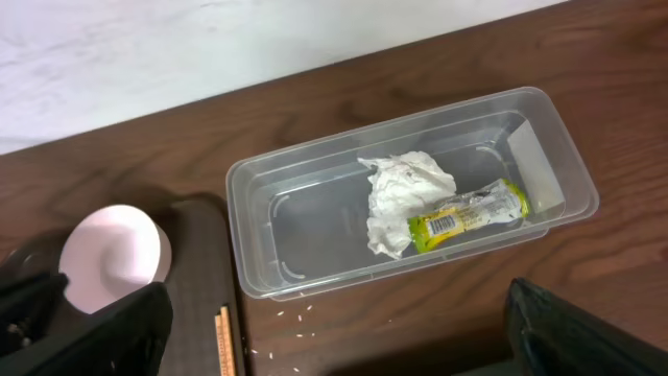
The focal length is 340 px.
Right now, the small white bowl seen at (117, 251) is 414 mm from the gripper tips.
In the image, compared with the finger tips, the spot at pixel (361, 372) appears lower.
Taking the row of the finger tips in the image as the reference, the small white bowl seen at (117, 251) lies above it.
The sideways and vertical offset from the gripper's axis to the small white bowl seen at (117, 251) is 264 mm to the left and 172 mm down.
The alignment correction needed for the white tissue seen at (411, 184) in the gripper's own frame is 88 mm to the right and 84 mm down.
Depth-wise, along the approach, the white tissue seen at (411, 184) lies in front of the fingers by 274 mm.
